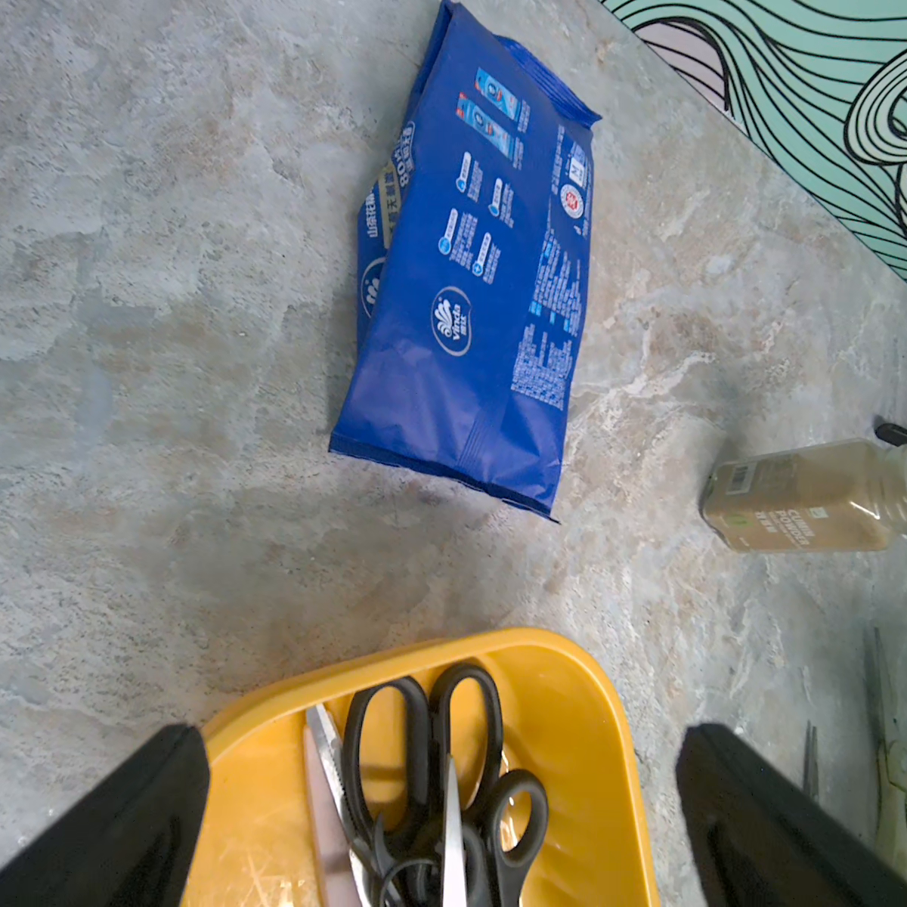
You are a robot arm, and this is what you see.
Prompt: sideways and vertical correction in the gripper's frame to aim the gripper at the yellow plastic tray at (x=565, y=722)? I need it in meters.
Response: 0.049 right, then 0.089 down

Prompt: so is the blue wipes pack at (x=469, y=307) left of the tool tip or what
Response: No

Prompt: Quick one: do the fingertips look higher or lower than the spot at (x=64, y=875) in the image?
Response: Higher

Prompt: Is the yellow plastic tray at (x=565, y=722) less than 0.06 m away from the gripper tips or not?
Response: No

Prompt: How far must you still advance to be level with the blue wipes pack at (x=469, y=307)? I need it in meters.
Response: 0.165

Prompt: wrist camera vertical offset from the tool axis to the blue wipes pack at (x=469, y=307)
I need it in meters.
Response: 0.044 up

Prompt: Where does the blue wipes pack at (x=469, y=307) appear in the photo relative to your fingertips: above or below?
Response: Above

